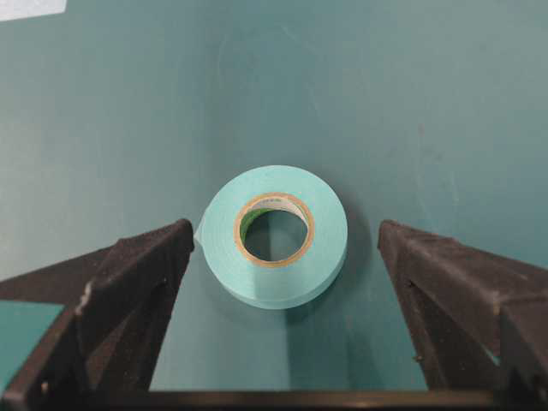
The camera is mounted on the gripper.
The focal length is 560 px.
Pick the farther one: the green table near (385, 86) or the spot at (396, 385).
That would be the green table near (385, 86).
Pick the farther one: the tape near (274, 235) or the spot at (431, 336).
That would be the tape near (274, 235).
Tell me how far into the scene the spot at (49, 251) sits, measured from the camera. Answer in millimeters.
I'd say 220 mm.
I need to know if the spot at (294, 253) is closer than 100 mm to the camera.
No
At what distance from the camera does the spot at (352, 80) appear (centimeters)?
Looks like 23.6 cm.
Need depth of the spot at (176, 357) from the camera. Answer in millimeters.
Maybe 197 mm.
